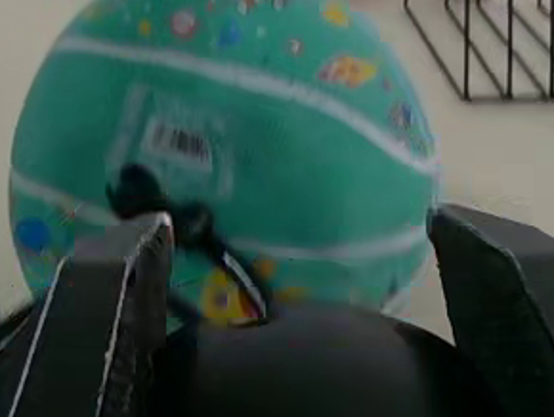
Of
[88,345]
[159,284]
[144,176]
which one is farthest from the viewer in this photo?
[144,176]

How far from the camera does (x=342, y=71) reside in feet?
0.802

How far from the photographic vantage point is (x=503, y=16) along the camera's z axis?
0.662m

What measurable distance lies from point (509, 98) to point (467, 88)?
0.030m

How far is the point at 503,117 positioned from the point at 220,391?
0.479m

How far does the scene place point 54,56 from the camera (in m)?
0.267

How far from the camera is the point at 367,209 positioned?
24.3cm

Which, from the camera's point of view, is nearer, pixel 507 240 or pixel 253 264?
pixel 507 240

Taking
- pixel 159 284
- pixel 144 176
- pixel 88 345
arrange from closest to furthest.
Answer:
pixel 88 345, pixel 159 284, pixel 144 176

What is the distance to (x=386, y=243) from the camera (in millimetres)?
251

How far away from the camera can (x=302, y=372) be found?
0.243 feet

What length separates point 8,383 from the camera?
63 millimetres

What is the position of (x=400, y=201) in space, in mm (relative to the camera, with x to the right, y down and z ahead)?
(41, -2, 253)

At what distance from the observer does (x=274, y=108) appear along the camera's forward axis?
235 millimetres

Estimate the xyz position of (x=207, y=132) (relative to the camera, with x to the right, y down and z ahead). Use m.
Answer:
(-0.022, -0.024, 0.237)

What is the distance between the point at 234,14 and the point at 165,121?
0.043 m

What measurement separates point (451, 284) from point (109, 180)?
169mm

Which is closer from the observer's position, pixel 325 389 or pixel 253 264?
pixel 325 389

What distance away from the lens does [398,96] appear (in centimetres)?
25.9

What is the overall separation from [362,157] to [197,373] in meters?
0.170

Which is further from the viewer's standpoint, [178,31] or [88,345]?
[178,31]

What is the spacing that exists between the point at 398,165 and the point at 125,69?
96 mm

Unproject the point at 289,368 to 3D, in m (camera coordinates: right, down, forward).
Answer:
(0.001, 0.016, 0.075)
